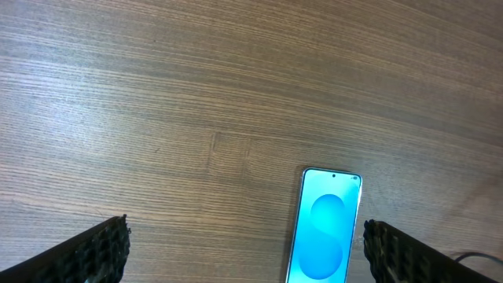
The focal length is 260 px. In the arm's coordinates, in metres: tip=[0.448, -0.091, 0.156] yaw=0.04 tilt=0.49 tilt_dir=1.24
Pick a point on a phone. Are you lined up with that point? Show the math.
Phone: pixel (331, 187)
Spot straight below the gripper: (218, 174)
Error right in the picture ≈ 0.122 m
Error up in the picture ≈ -0.014 m
Picture right, in the arm's axes = (cos(yaw), sin(yaw)) = (cos(0.04), sin(0.04)) = (0.999, 0.040)
Picture up, in the arm's axes = (-sin(yaw), cos(yaw)) = (-0.040, 0.999)
Move = error right × picture right + error up × picture up = 0.122 × (0.999, 0.040) + (-0.014) × (-0.040, 0.999) = (0.122, -0.009) m
Goal = tip + move = (0.448, -0.091) + (0.122, -0.009) = (0.570, -0.100) m
Length of the move = √(0.122² + (-0.009)²) = 0.122 m
Lined up (within 0.02 m)? 0.122 ≥ 0.02, so no
